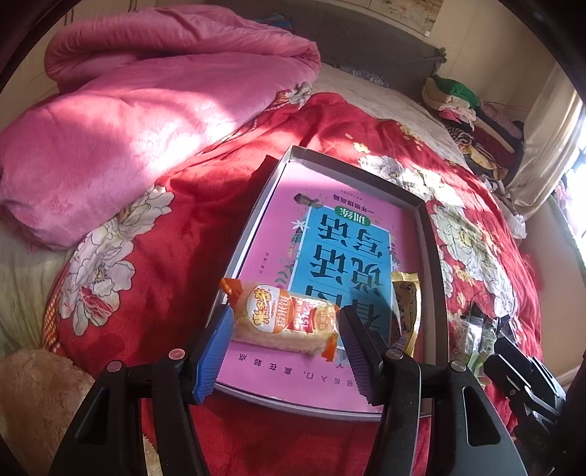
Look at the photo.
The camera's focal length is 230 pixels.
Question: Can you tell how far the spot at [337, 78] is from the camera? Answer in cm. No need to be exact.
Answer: 99

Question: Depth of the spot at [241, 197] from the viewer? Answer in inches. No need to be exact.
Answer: 10

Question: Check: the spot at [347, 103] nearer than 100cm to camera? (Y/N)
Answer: Y

